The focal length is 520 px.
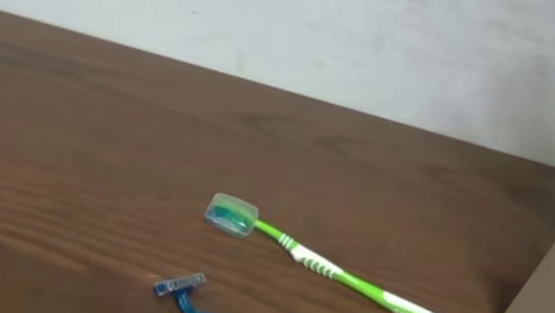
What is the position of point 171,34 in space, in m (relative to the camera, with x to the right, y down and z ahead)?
(-0.121, -0.139, 0.595)

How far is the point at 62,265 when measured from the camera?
12.22 inches

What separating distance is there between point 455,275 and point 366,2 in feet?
1.002

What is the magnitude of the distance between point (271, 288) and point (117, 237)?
4.24 inches

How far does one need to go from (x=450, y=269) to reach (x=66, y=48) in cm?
44.3

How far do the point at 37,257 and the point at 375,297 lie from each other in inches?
8.53

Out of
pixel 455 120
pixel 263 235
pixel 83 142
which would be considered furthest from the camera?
pixel 455 120

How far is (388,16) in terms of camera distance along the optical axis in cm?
56.4

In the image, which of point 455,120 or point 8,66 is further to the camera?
point 455,120

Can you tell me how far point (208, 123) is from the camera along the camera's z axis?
0.501 metres

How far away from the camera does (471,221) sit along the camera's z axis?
476 millimetres

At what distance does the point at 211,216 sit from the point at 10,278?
0.438 ft

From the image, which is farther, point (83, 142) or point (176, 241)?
point (83, 142)

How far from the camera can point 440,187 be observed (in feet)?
1.696

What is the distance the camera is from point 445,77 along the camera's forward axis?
0.594 meters

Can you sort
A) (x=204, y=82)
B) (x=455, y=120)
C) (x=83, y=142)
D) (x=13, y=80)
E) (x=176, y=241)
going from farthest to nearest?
(x=455, y=120)
(x=204, y=82)
(x=13, y=80)
(x=83, y=142)
(x=176, y=241)

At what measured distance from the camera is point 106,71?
53.9 cm

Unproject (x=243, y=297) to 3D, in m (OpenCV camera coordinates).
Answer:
(-0.022, 0.089, 0.326)

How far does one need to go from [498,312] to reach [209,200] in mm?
232

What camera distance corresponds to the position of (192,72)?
59.1 cm

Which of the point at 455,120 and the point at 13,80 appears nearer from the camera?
the point at 13,80

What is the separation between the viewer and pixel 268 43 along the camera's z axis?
0.591 meters

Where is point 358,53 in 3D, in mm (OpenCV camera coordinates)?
(91, -116, 588)
